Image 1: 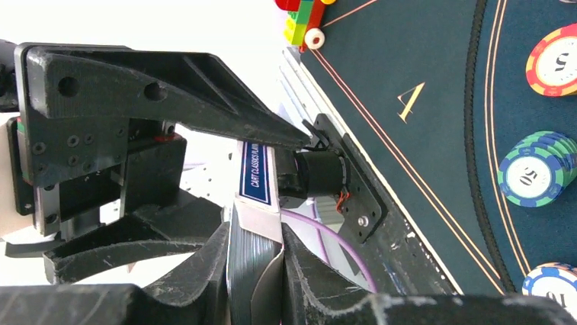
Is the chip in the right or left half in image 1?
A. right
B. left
A
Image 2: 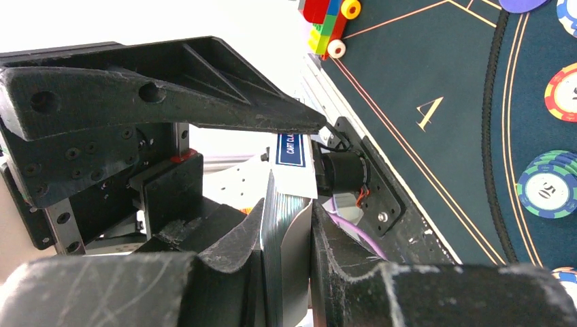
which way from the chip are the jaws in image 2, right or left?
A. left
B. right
A
